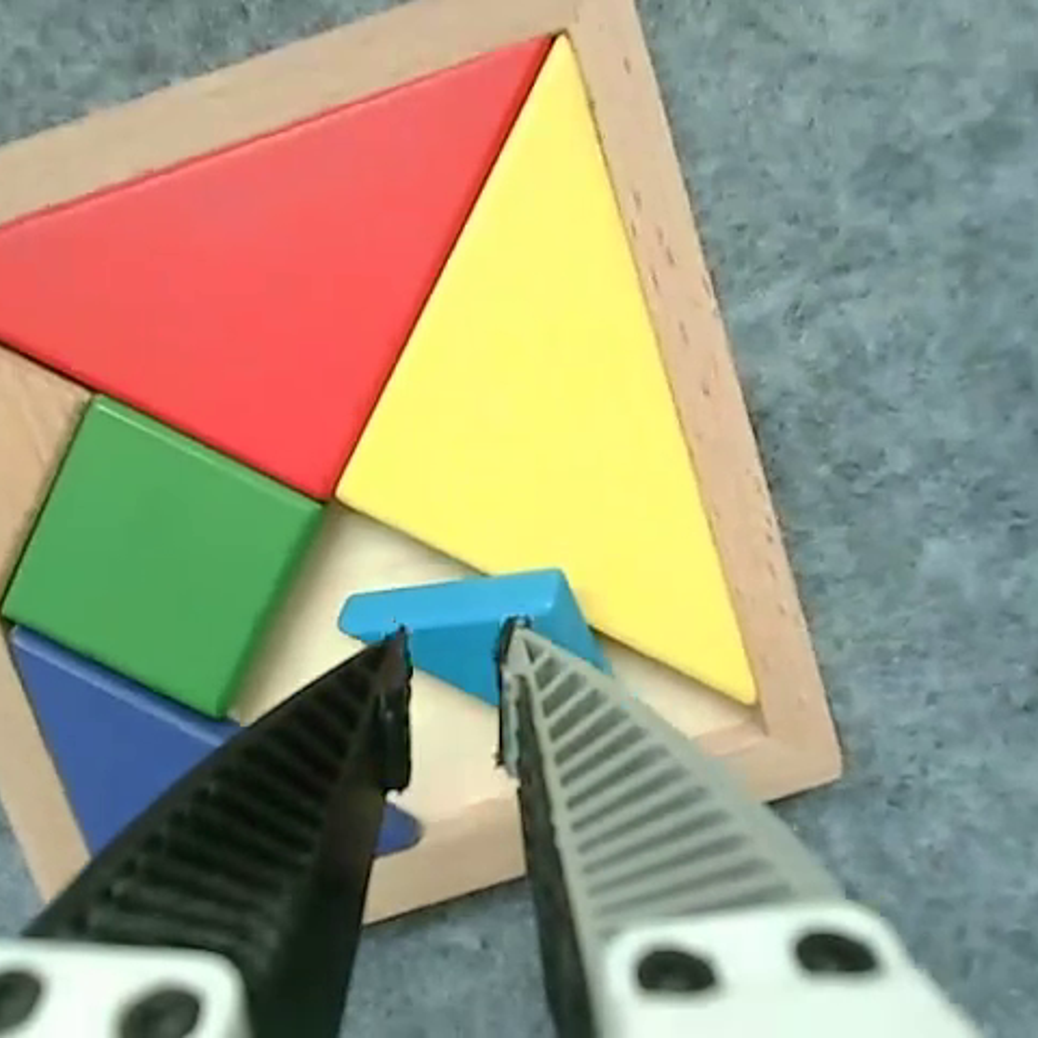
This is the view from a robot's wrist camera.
For the large red triangle located at (241, 290) versus the green square located at (165, 550) in the camera frame, the vertical direction is up.
In image terms, the vertical direction the large yellow triangle located at (520, 448) must move to reach the large red triangle located at (241, 290) is up.
If the robot picked up the large red triangle located at (241, 290), it would carry it to the large yellow triangle located at (520, 448) by moving it to the right in the frame.
compared to the green square located at (165, 550), the large yellow triangle located at (520, 448) is more to the right in this shot.
